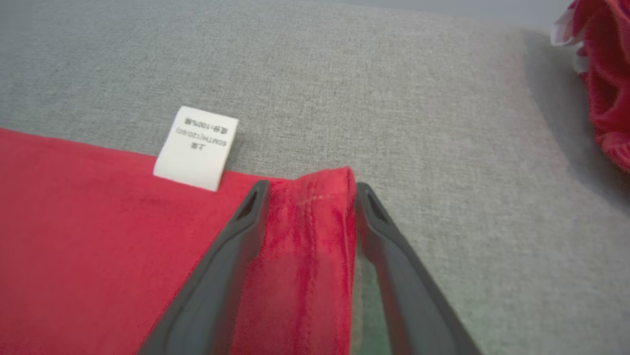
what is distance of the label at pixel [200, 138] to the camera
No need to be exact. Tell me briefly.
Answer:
Estimated at 10cm.
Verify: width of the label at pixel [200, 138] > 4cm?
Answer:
no
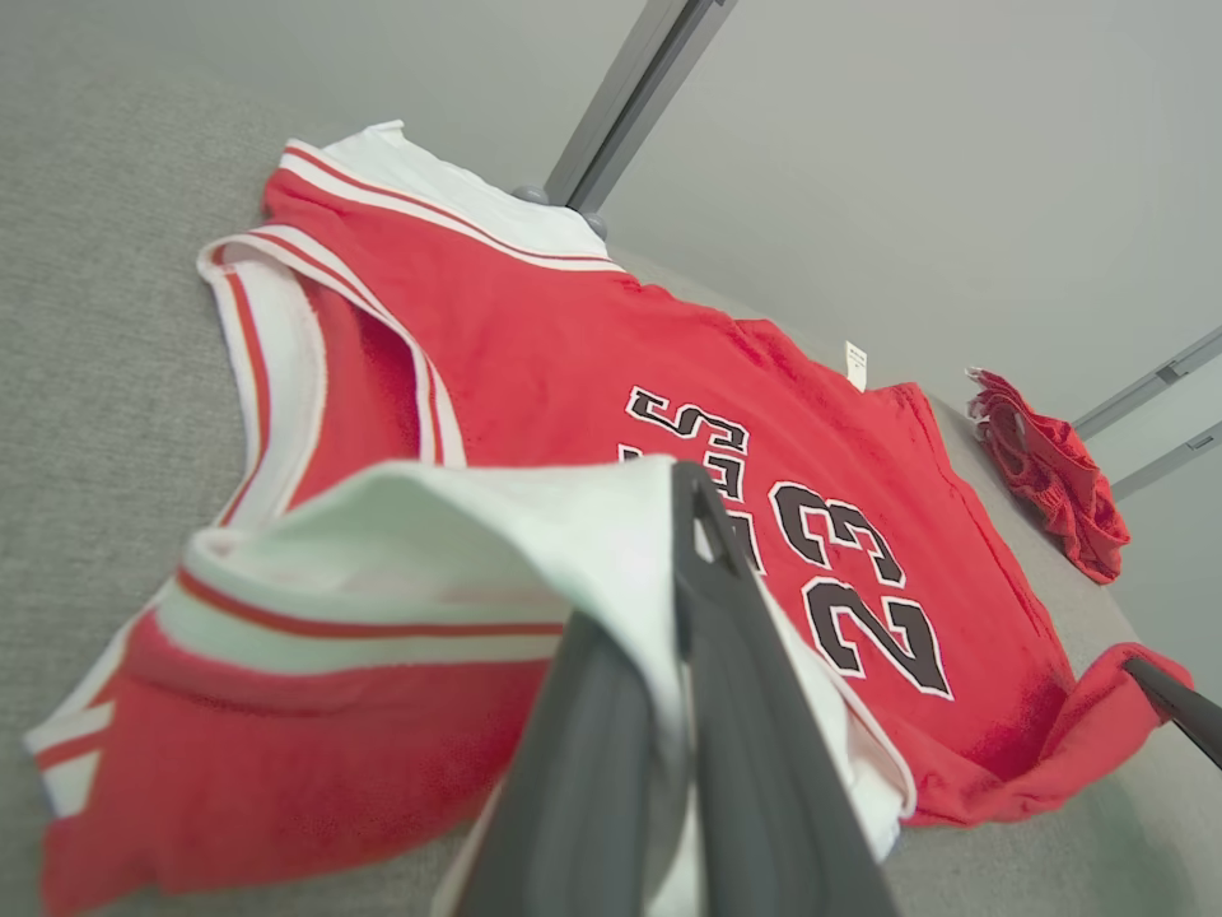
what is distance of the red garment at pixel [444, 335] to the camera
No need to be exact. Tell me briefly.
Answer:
Estimated at 23cm.
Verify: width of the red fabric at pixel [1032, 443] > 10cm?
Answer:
no
